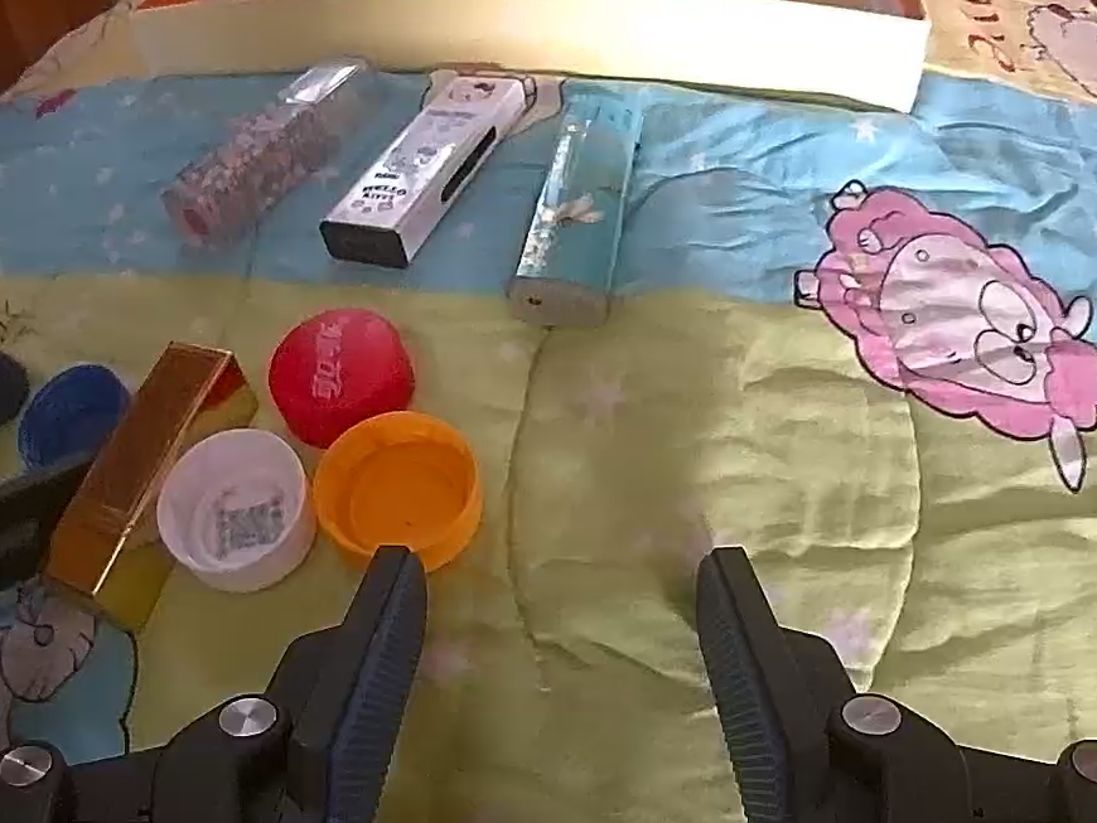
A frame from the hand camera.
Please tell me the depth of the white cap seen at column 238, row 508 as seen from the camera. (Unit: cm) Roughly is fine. The depth is 14 centimeters.
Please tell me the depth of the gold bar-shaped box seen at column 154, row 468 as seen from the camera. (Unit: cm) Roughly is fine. It's roughly 13 centimeters from the lens.
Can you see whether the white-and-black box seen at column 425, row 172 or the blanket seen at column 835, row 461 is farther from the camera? The white-and-black box is further away.
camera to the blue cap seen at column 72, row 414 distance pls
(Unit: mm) It's roughly 152 millimeters from the lens.
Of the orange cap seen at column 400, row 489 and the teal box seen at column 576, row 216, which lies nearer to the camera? The orange cap.
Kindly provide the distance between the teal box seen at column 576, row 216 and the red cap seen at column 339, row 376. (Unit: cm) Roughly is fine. Best guess: 7 centimeters.
